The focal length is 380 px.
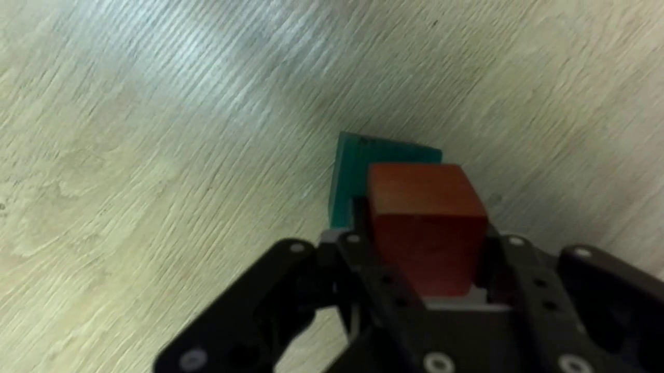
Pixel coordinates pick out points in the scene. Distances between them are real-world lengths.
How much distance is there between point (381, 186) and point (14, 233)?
0.230 meters

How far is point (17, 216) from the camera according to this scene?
0.231 meters

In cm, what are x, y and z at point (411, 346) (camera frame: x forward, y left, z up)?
(7.3, -1.5, -3.0)

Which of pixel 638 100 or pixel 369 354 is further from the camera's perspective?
pixel 638 100

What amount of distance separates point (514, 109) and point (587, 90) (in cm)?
4.7

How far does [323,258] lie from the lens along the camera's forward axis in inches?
4.89

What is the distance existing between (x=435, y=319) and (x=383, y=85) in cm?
17.2

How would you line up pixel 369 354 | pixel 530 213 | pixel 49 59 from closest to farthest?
pixel 369 354, pixel 49 59, pixel 530 213

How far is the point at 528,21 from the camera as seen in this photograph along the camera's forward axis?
0.739 feet

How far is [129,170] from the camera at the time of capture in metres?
0.229

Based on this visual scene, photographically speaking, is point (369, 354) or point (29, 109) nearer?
point (369, 354)

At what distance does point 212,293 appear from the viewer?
9.69 inches

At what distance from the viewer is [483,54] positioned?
0.747ft

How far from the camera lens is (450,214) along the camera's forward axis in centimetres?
13.3

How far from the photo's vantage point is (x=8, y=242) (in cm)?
23.3

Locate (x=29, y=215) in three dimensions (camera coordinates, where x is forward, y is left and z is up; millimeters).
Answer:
(231, 185, -17)

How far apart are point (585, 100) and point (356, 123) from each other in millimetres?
143

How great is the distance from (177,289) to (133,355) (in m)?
0.055

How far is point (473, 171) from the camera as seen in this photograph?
0.789ft

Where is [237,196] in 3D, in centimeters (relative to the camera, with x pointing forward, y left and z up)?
(23.6, 6.0, -0.5)

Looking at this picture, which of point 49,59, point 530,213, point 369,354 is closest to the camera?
point 369,354

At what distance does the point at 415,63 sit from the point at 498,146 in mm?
74
